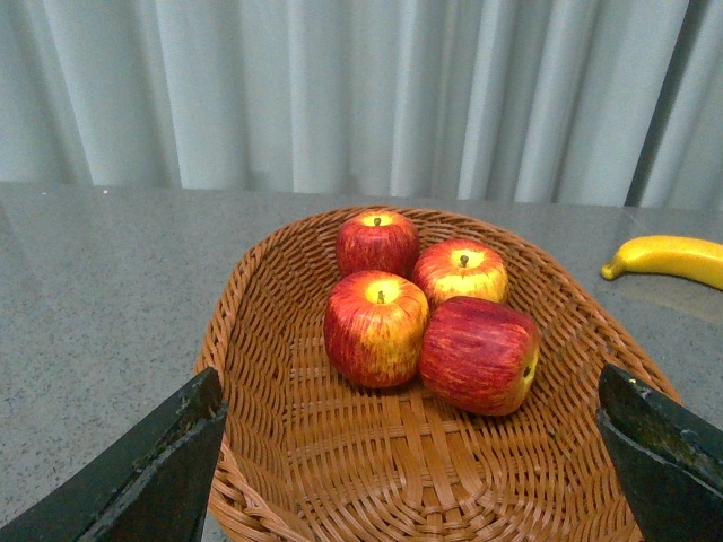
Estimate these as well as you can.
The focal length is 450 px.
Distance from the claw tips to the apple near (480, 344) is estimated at 6.0 inches.
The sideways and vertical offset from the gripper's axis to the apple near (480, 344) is 2.2 inches right and 3.3 inches down.
